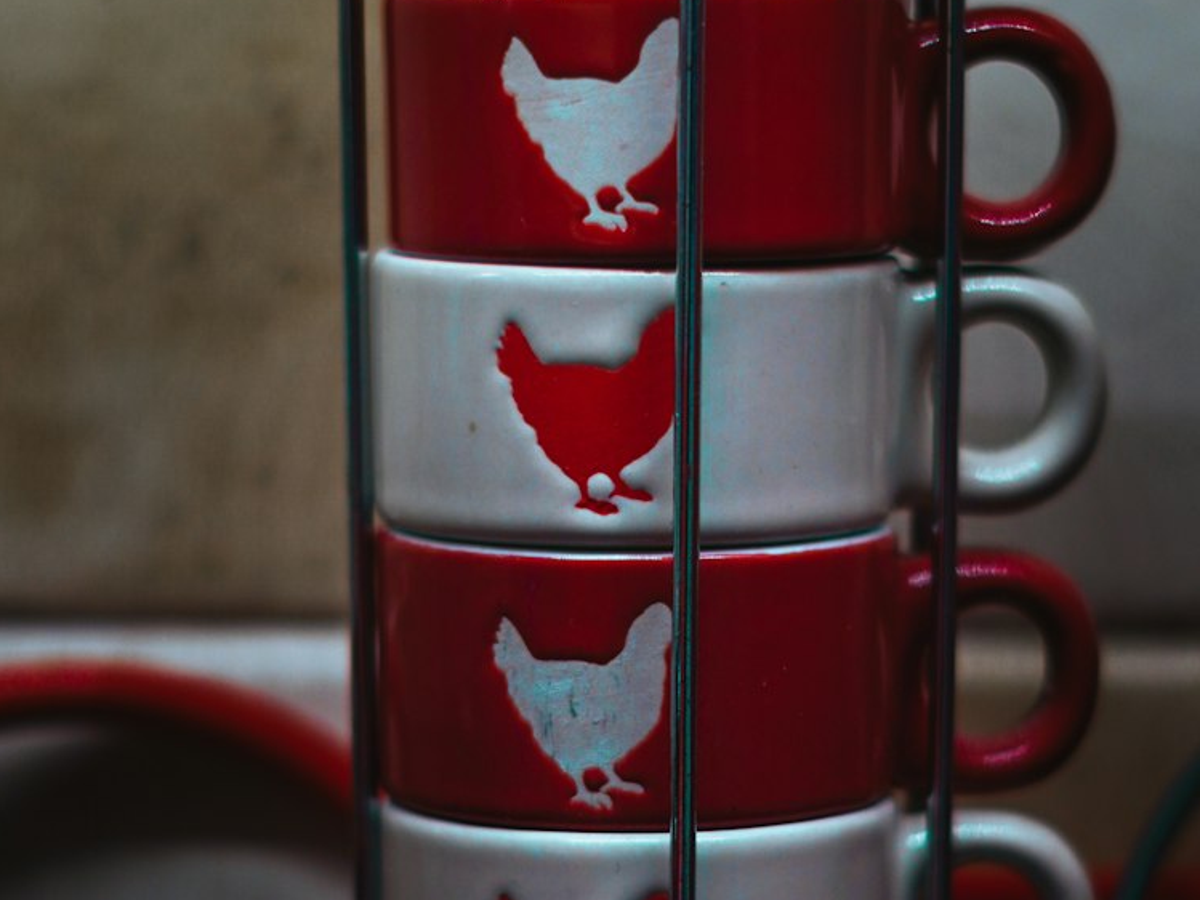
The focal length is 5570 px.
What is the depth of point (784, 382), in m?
0.576
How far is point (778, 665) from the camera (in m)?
0.581
